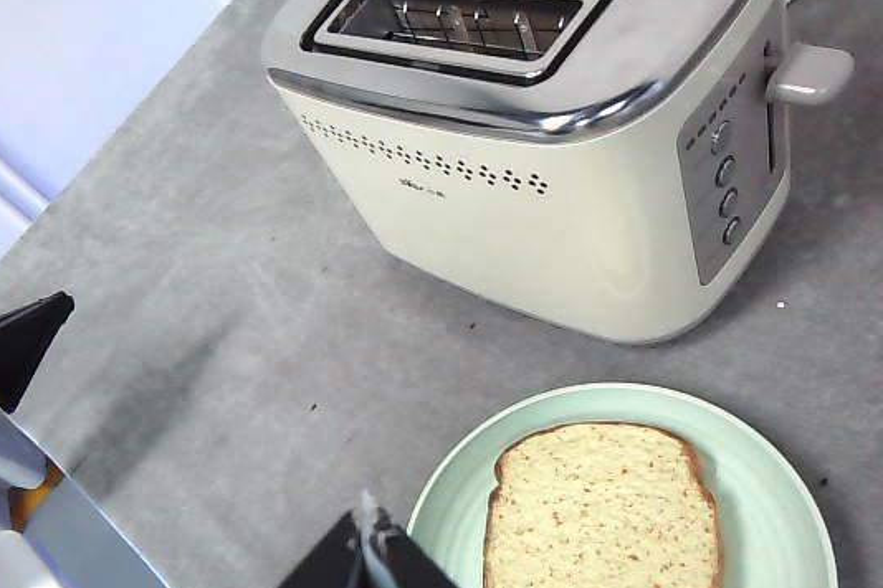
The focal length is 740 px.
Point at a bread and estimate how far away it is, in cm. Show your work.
Position in the image: (602, 552)
Endpoints: (485, 551), (721, 551)
Apparent size = 721 - 485 = 236 px
Actual size: about 11.1 cm
Distance = focal length * actual size / apparent size = 740 * 11.1 / 236 = 34.8 cm
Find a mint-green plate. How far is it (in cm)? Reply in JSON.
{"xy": [781, 585], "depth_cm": 33.7}
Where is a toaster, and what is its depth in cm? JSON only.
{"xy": [572, 156], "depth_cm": 30.2}
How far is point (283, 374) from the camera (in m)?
0.544
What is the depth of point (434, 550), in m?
0.408
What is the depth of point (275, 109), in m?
0.723
